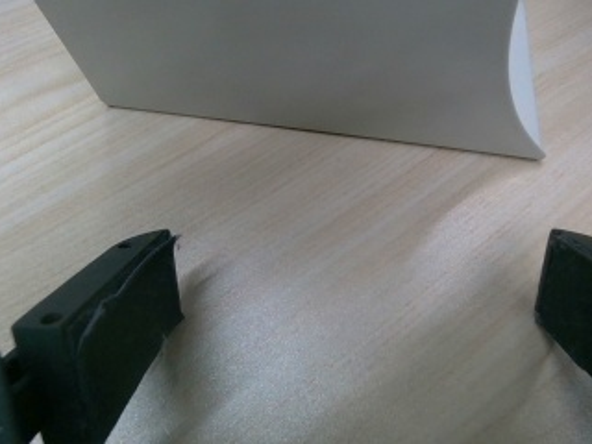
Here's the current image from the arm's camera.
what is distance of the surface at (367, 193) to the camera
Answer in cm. I'd say 11.7cm.
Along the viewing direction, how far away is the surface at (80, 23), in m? The surface at (80, 23) sits about 0.109m away.
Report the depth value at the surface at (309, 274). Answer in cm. The depth is 10.6cm.
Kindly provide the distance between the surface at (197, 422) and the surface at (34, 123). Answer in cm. It's about 11.0cm.
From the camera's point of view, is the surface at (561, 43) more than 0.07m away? yes
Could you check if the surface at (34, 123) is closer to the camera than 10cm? no
